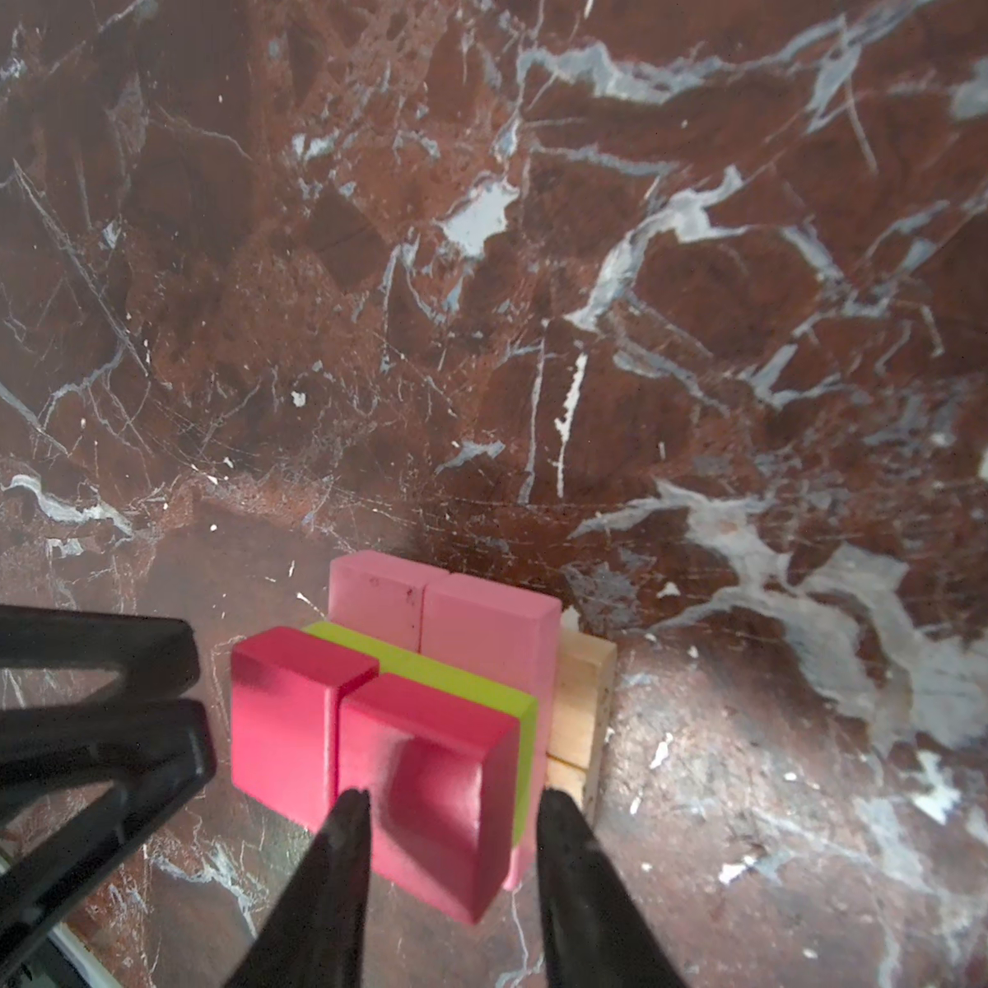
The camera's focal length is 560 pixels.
[request] Would a 8 centimetres advance of the gripper push its fingertips past the spot where they're even with the pink bar @ x=376, y=584?
[reply] yes
[request] Is it at most 2 centimetres in a straight line from the gripper's fingertips to the gripped lime-green bar @ x=414, y=667?
[reply] no
[request] Along the horizontal axis, is the end effector right of the pink bar @ x=376, y=584?
[reply] yes
